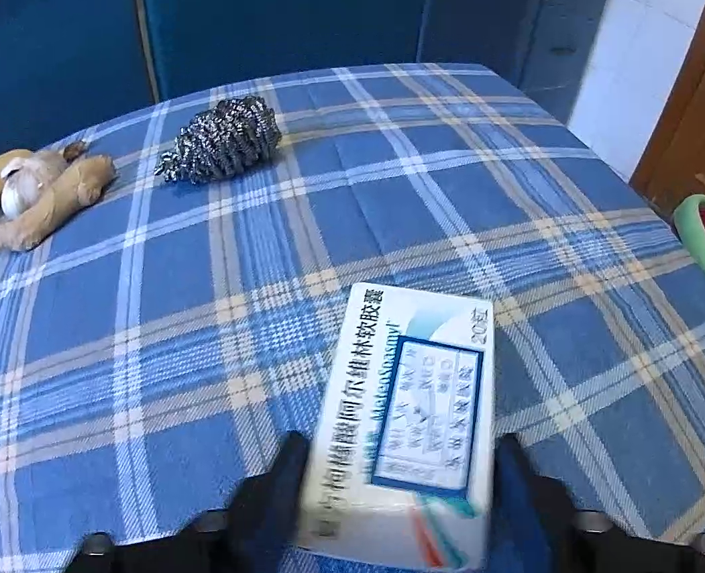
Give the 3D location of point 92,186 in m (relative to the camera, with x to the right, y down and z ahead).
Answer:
(-0.158, -0.064, 0.210)

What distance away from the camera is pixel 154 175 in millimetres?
229

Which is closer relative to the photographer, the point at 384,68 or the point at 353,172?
the point at 353,172

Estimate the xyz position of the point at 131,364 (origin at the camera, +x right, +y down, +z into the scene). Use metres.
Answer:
(-0.089, 0.028, 0.146)

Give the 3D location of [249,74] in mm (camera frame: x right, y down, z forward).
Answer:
(-155, -306, 531)

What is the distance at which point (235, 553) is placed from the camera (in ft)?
0.22

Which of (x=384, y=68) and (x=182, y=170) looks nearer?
(x=182, y=170)

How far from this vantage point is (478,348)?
0.12 m

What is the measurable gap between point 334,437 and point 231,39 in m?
0.55

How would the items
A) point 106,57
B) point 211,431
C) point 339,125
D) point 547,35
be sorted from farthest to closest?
point 547,35
point 106,57
point 339,125
point 211,431

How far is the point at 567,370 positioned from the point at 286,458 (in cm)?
10.9

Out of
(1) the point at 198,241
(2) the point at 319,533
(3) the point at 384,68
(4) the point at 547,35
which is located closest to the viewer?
(2) the point at 319,533

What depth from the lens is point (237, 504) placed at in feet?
0.26

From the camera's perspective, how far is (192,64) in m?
0.47

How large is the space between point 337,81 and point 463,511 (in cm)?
31.9

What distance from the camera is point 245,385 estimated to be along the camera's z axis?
140 mm

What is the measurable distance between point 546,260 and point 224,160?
0.17 metres

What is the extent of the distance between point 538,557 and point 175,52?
58.8cm

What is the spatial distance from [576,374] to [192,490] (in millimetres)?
145

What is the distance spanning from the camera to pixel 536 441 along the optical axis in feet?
0.41

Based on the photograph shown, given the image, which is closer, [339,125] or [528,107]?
[339,125]

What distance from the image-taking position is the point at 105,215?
208mm

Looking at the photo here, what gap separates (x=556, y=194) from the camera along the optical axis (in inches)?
8.39
